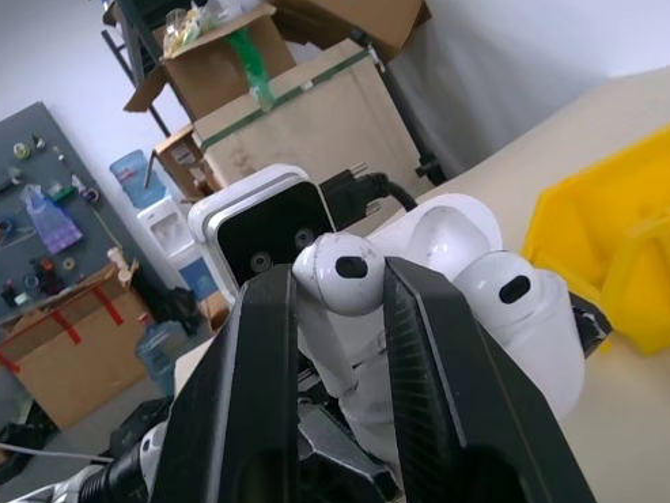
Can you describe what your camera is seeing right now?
My black gripper is holding a white earbud above a table in a cluttered workshop, with another earbud beside it and cardboard boxes in the background.

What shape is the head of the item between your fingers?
It is rounded, like a small bulb.

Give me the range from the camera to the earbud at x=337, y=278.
Around 10.4 cm

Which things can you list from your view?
I can see white earbuds, a black plug with a cable, a yellow plastic bin, cardboard boxes, a water dispenser and a pegboard with tools.

